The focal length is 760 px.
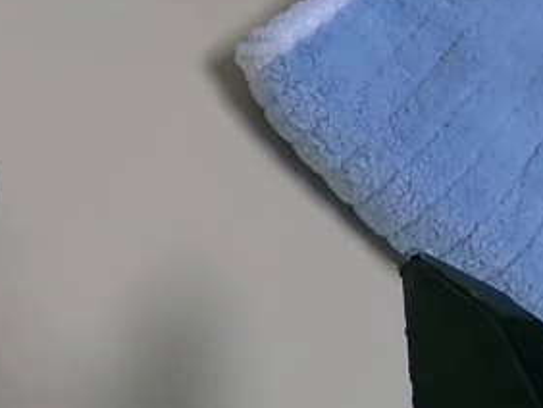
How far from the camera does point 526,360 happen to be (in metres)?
0.099

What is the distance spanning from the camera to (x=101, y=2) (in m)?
0.212

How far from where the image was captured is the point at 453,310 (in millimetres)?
114

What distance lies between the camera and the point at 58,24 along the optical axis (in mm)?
202

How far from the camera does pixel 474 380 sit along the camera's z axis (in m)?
0.106

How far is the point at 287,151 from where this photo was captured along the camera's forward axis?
0.719 ft

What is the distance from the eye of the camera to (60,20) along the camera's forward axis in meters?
0.203
